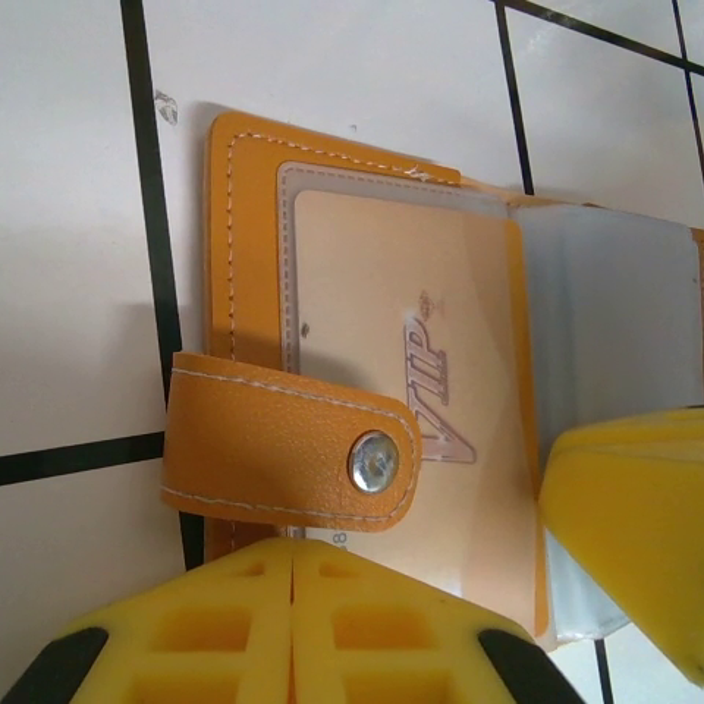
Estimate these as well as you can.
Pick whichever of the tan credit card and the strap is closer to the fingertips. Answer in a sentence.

Go with the strap.

